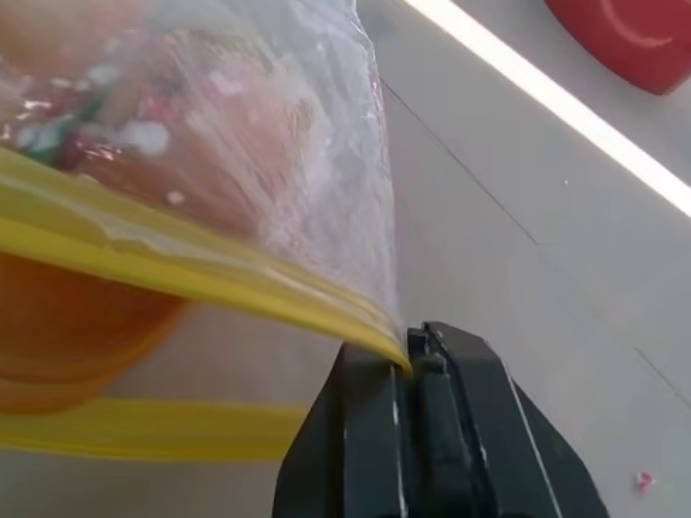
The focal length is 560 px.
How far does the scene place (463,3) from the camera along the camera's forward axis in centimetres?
27.3

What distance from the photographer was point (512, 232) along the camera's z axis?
19.1cm

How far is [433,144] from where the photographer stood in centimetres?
19.7

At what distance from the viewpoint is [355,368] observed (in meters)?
0.072

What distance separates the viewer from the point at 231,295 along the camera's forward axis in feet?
0.226

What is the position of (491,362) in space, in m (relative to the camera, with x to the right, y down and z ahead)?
(0.019, 0.014, 0.074)

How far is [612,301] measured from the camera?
0.196 metres

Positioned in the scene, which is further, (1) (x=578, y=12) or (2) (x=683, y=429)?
(1) (x=578, y=12)

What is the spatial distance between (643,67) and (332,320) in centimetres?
31.6

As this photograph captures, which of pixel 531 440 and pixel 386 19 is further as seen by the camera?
pixel 386 19

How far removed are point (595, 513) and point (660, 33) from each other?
31.6 centimetres

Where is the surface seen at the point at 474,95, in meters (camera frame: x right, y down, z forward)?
(0.053, -0.067, 0.230)

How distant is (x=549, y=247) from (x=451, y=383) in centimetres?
14.0

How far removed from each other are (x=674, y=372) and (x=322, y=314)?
0.171 metres

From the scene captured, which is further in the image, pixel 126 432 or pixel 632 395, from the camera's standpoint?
pixel 632 395

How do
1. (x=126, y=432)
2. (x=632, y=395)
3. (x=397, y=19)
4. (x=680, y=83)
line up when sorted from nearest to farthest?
(x=126, y=432)
(x=632, y=395)
(x=397, y=19)
(x=680, y=83)

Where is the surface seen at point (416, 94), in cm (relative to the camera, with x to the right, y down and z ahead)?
(2.6, -6.1, 21.0)

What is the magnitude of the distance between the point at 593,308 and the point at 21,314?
17.0 cm

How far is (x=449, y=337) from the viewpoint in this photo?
0.262ft

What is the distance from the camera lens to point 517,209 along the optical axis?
20.0cm

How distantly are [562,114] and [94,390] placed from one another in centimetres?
23.9

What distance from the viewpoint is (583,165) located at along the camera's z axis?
244 mm

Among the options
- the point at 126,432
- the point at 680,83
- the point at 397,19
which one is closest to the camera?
the point at 126,432
